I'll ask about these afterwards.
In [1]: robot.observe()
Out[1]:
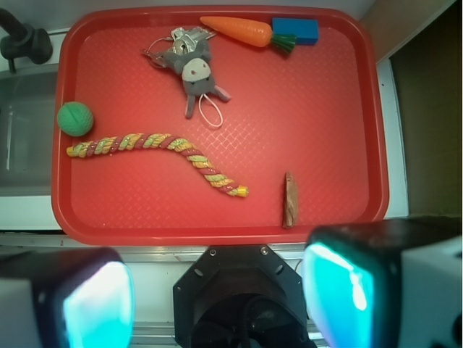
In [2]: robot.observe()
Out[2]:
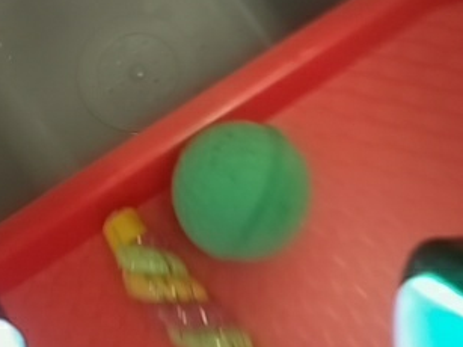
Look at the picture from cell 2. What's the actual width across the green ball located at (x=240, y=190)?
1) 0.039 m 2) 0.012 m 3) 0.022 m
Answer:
1) 0.039 m
